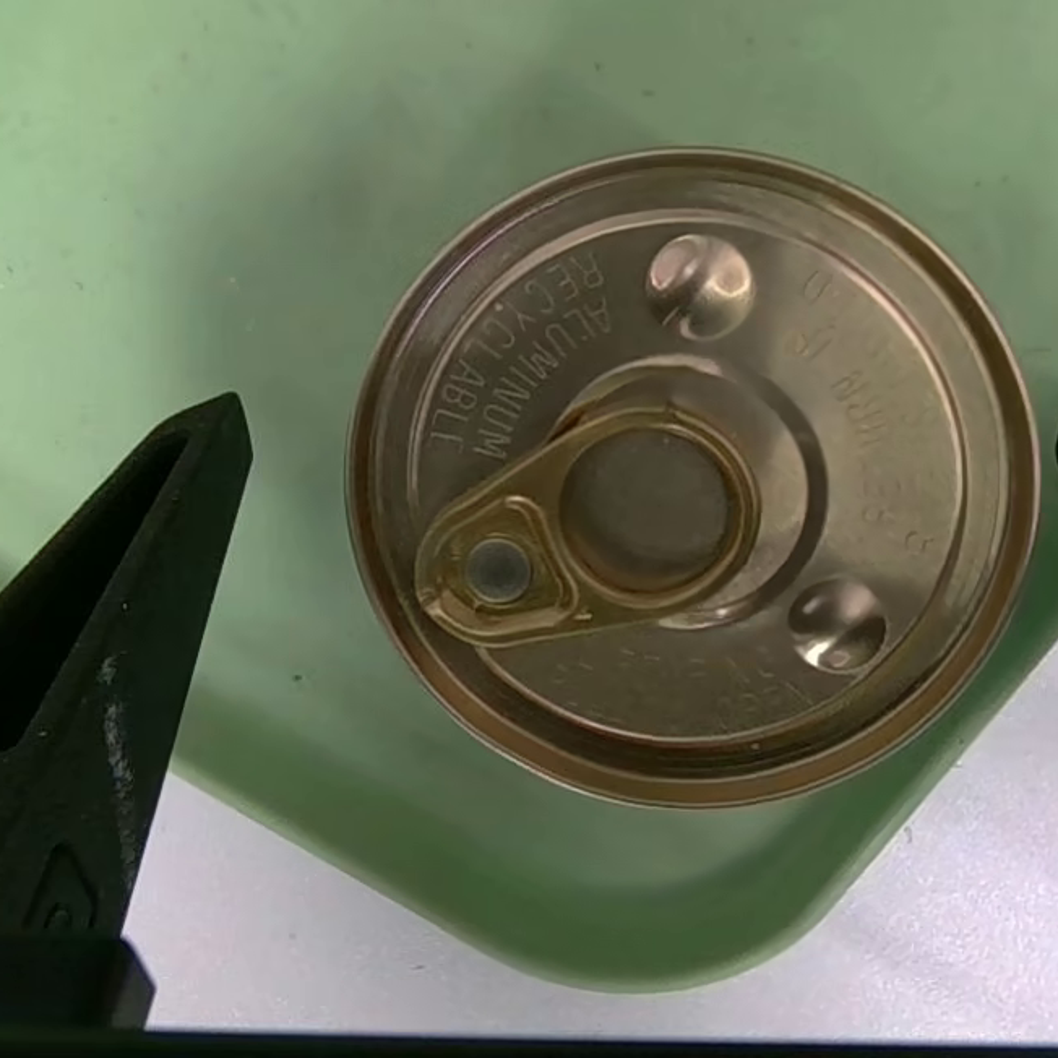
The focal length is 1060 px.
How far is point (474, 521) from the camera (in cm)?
10.9
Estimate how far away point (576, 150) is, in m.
0.134
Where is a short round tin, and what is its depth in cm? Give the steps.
Position in the image: (696, 455)
Endpoints: (372, 366), (1014, 591)
Size in pixels = sqrt((1014 - 372)**2 + (591 - 366)**2) = 680 px
Actual size ~ 7.3 cm
Distance from the camera = focal length * actual size / size in pixels = 1060 * 7.3 / 680 = 11.4 cm
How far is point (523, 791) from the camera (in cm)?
15.9
